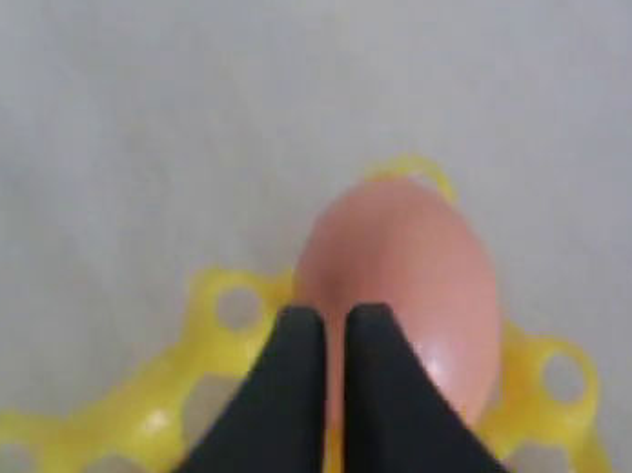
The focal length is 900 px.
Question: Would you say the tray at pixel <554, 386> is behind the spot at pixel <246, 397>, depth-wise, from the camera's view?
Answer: yes

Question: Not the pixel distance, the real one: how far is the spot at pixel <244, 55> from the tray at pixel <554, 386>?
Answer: 11.8 centimetres

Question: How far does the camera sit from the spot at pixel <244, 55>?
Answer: 24.2 centimetres

